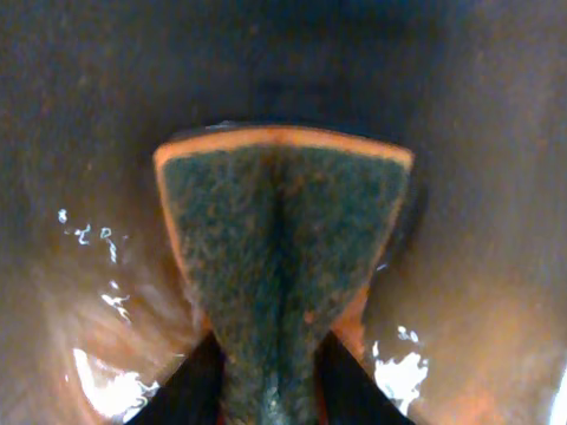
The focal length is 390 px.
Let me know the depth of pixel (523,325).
106 mm.
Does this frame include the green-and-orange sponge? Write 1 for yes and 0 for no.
1
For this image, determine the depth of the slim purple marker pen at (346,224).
Not visible.
